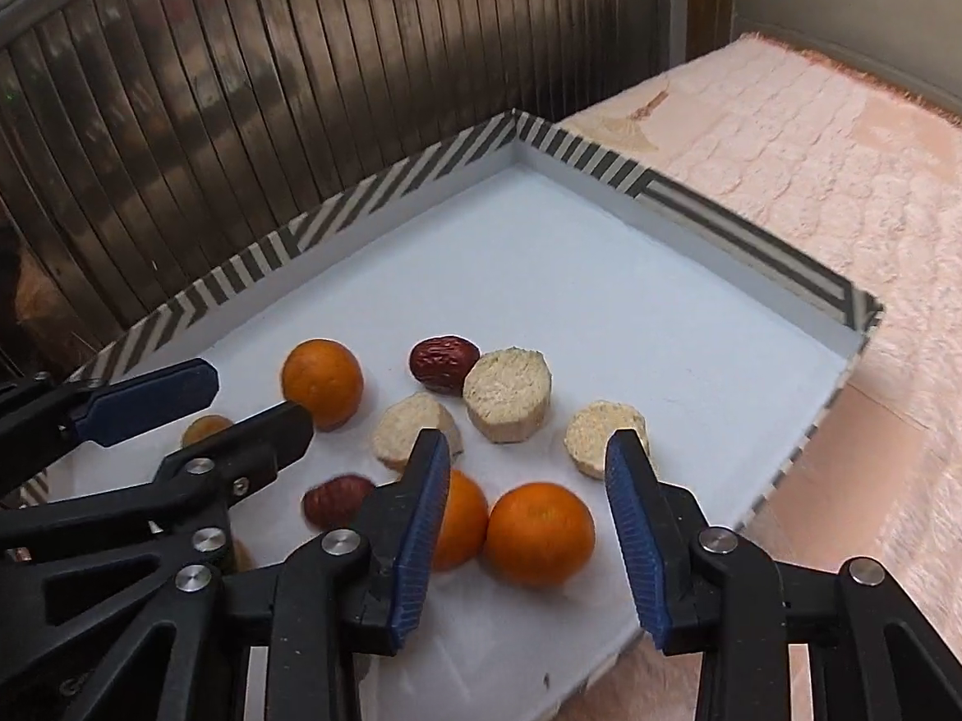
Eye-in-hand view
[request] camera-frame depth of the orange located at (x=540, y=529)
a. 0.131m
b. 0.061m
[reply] a
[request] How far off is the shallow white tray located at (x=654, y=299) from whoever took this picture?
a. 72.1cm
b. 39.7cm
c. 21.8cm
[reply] c
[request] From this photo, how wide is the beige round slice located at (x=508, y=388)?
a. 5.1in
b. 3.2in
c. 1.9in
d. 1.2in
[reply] d
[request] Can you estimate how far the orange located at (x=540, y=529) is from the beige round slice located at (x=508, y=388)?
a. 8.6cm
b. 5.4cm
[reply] b
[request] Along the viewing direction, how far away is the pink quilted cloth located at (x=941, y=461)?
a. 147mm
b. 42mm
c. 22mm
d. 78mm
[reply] a
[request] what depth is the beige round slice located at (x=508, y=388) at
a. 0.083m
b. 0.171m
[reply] b
